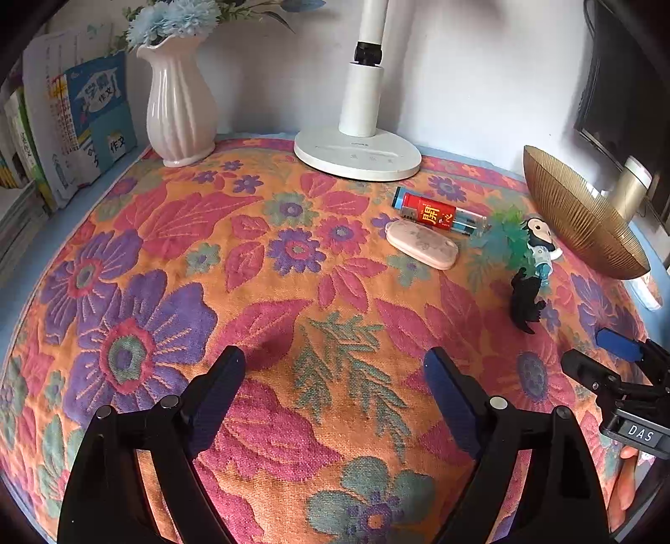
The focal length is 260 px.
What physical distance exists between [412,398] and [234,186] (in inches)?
8.29

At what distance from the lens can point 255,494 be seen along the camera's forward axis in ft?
0.243

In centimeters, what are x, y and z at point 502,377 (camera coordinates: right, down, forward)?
(9.7, 5.6, 11.6)

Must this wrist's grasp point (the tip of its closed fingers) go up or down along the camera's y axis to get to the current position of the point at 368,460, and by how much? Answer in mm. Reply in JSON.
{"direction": "down", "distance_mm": 42}

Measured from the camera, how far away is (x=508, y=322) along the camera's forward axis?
0.462 feet

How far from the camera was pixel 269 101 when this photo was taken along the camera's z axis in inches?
12.03

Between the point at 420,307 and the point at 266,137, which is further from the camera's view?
the point at 266,137

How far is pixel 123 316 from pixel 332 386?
0.417ft

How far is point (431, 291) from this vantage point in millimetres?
152

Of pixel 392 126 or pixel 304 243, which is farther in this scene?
pixel 392 126

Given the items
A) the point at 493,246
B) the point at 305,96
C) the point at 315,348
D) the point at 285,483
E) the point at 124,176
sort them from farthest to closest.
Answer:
the point at 305,96, the point at 124,176, the point at 493,246, the point at 315,348, the point at 285,483

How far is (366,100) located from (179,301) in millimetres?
275

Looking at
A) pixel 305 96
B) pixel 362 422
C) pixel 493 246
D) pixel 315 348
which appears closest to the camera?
pixel 362 422

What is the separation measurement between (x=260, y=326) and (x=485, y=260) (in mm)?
170

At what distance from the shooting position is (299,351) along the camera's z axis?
12.1 cm

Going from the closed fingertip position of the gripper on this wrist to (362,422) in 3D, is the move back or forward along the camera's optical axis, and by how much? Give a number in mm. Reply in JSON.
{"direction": "back", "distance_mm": 30}

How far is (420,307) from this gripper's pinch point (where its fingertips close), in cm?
5.7

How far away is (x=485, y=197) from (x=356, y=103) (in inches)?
7.20

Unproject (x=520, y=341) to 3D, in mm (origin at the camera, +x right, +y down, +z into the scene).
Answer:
(123, 40, 132)

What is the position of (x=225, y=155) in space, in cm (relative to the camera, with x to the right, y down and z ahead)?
(-12.0, -14.0, 24.8)

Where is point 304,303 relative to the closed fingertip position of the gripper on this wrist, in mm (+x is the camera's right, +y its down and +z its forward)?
(-15, -22, 9)

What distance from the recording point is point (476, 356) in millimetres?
124

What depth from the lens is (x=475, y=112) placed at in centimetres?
29.9

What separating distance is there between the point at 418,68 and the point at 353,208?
274 millimetres

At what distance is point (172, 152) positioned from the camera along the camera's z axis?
222 mm

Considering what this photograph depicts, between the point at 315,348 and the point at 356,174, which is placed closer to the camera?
the point at 315,348

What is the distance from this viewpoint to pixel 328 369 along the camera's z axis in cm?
11.6
